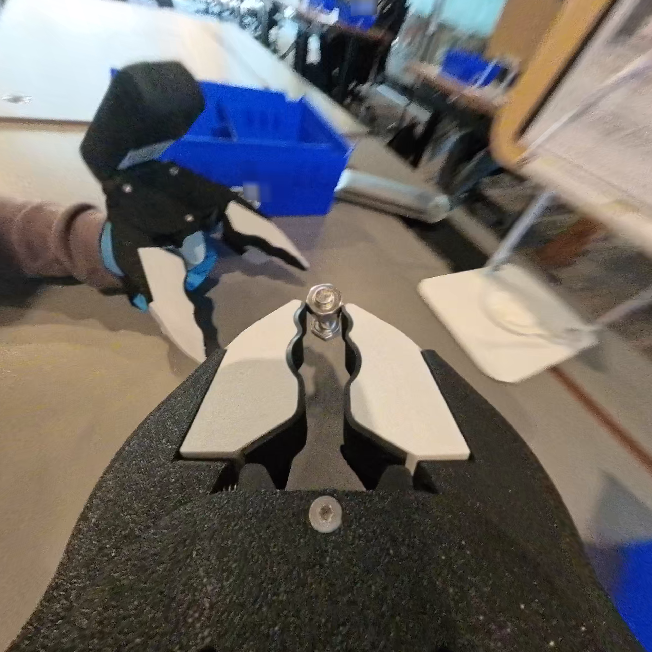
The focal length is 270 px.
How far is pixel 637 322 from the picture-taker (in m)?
1.84

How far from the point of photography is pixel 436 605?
0.127 feet

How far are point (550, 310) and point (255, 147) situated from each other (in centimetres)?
45.5

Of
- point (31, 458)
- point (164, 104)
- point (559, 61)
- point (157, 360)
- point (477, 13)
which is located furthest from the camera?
point (477, 13)

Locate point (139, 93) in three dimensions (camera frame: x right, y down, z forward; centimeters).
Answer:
(-9.4, -11.7, 13.7)

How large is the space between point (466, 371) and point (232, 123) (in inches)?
20.41

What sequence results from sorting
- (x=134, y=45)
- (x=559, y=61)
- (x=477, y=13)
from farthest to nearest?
(x=477, y=13) > (x=134, y=45) > (x=559, y=61)

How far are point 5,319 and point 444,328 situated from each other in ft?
1.44

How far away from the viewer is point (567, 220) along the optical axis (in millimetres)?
2731

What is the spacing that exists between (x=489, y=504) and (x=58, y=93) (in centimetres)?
83.5

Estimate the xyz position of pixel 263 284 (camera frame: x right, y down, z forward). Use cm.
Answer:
(-7.4, -4.9, 32.4)

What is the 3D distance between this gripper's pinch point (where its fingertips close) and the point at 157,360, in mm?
183

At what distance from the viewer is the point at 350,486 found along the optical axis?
0.21 m

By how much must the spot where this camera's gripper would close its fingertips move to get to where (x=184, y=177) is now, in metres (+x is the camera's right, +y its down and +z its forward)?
(-0.114, -0.112, 0.080)

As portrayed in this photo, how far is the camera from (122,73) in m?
0.14

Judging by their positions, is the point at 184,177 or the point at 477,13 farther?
the point at 477,13

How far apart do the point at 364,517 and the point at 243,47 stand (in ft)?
5.00

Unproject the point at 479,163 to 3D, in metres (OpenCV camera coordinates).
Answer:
(1.008, -1.069, 1.799)

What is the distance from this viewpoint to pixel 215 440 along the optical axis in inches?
2.56

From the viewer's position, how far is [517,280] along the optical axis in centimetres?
43.0

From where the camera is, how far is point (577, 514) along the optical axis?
0.774 feet

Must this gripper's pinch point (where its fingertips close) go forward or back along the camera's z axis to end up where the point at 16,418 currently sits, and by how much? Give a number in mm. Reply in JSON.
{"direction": "forward", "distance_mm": 53}

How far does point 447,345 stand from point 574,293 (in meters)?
2.26

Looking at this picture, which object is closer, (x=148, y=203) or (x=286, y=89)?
(x=148, y=203)

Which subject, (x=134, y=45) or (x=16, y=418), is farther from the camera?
(x=134, y=45)

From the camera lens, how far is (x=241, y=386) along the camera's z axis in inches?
3.14

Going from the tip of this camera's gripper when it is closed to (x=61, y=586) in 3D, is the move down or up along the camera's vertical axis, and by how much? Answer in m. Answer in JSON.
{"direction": "down", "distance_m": 0.051}
